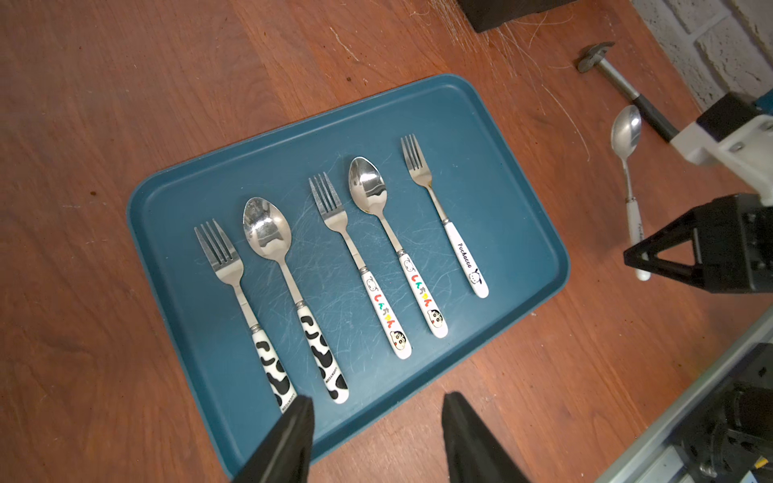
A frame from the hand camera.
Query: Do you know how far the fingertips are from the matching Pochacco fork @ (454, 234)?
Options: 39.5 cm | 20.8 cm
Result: 20.8 cm
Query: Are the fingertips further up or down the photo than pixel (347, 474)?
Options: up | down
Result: up
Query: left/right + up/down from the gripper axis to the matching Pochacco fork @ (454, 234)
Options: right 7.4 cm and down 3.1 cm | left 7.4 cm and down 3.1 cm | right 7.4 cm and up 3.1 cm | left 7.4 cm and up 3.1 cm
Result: right 7.4 cm and down 3.1 cm
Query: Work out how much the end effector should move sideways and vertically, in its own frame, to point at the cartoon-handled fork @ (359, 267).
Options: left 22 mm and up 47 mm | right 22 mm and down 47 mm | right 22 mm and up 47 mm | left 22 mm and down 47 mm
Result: left 22 mm and down 47 mm
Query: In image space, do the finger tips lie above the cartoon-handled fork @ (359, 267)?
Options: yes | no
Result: no
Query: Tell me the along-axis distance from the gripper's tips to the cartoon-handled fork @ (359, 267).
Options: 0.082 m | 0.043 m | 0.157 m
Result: 0.157 m
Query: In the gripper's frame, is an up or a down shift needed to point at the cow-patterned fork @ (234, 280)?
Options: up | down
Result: down
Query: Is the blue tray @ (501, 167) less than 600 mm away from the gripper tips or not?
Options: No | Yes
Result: Yes
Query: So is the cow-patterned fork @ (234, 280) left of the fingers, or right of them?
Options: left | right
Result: left
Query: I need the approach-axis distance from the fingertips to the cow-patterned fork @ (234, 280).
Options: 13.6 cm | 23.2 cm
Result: 13.6 cm
